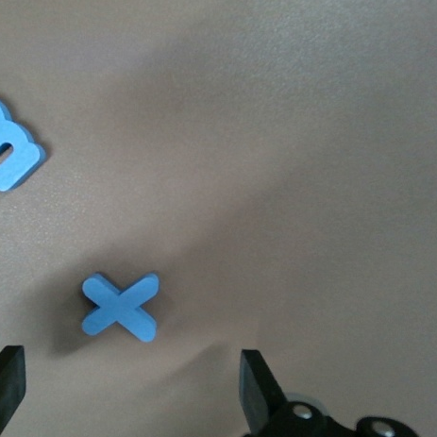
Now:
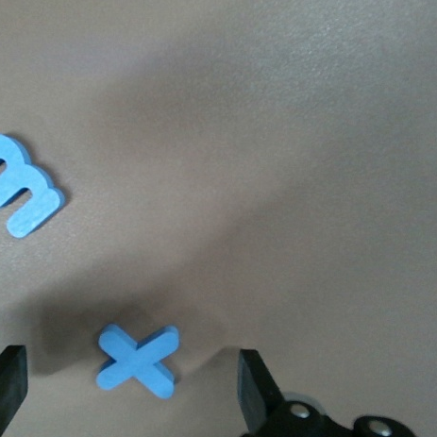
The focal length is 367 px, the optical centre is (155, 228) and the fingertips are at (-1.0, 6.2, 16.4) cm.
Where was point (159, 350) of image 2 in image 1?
[139, 295]
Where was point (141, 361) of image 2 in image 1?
[123, 306]
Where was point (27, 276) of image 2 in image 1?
[14, 230]
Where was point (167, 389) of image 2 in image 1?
[149, 332]
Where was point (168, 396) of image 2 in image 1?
[150, 340]
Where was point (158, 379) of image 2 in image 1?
[140, 324]
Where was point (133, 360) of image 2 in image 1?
[116, 305]
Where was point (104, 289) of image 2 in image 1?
[87, 240]
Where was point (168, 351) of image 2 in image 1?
[148, 295]
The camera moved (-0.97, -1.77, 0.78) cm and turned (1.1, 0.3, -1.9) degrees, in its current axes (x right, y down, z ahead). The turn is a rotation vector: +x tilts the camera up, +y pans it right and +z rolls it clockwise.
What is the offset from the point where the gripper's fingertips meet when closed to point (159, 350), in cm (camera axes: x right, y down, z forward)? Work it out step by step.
Match in image 1: (139, 295)
Lens distortion: small
Corrected for the turn = (139, 295) rotated by (-1.1, -0.3, 1.9) degrees = (135, 302)
Shift in y = 302 − 350 = -48 px
Pixels from centre = 302 − 228 = 74 px
Depth = (focal length × move down − pixels from centre × move ahead) ÷ shift = (367 × (-1.77) − 74 × 0.78) ÷ (-48) = (-649.59 − 57.72) ÷ (-48) = -707.31 ÷ (-48) = 14.7 cm
Right of the camera = (x − centre x) × depth ÷ focal length = (159 − 155) × 14.7 ÷ 367 = 0.2 cm
Down from the camera = (y − centre y) × depth ÷ focal length = (350 − 228) × 14.7 ÷ 367 = 4.9 cm
Offset = (right, down, depth) − fingertips = (0.2, 4.9, 14.7) − (-1.0, 6.2, 16.4) = (1.2, -1.3, -1.7) cm
Between the fingers? maybe
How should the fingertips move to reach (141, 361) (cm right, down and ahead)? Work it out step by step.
Match in image 1: (123, 306)
Lens distortion: small
Corrected for the turn = (123, 306) rotated by (-1.1, -0.3, 1.9) degrees = (118, 312)
Shift in y = 312 − 361 = -49 px
Pixels from centre = 312 − 228 = 84 px
Depth = (focal length × move down − pixels from centre × move ahead) ÷ shift = (367 × (-1.77) − 84 × 0.78) ÷ (-49) = (-649.59 − 65.52) ÷ (-49) = -715.11 ÷ (-49) = 14.6 cm
Right of the camera = (x − centre x) × depth ÷ focal length = (141 − 155) × 14.6 ÷ 367 = -0.6 cm
Down from the camera = (y − centre y) × depth ÷ focal length = (361 − 228) × 14.6 ÷ 367 = 5.3 cm
Offset = (right, down, depth) − fingertips = (-0.6, 5.3, 14.6) − (-1.0, 6.2, 16.4) = (0.4, -0.9, -1.8) cm
Between the fingers? maybe
